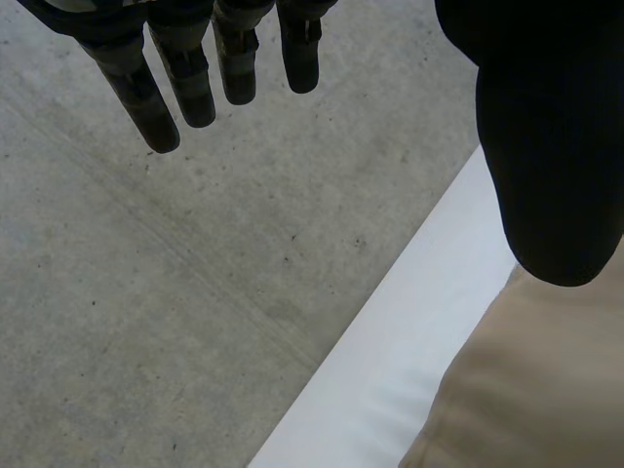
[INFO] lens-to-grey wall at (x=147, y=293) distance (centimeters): 55.7
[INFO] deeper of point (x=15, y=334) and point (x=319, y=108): point (x=319, y=108)
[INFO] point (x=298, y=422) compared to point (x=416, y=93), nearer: point (x=298, y=422)
